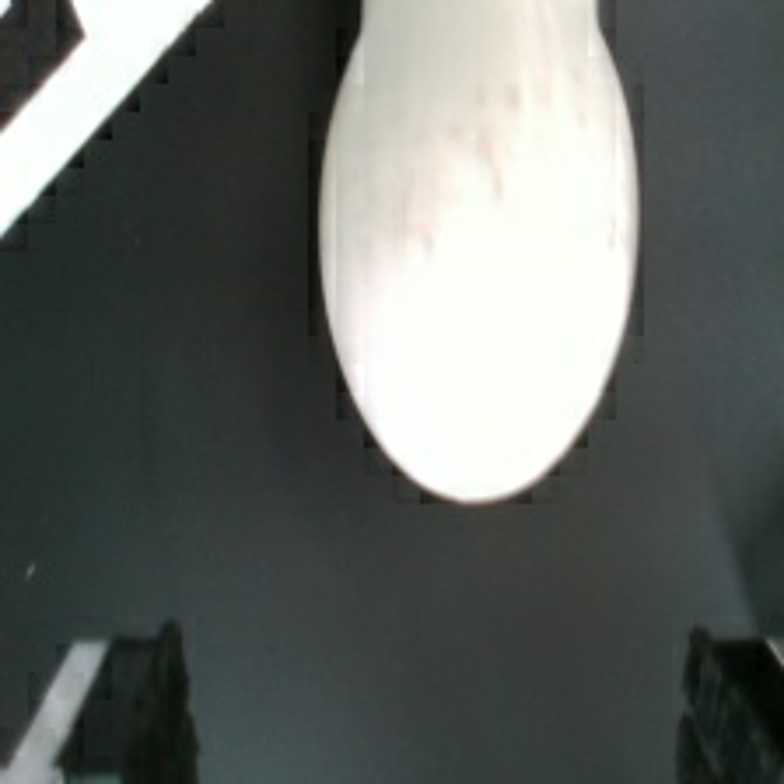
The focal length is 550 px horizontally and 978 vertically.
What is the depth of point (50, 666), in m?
0.143
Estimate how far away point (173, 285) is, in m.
0.138
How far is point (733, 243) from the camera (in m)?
0.148
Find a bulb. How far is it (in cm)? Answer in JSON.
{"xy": [481, 176], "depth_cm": 8.2}
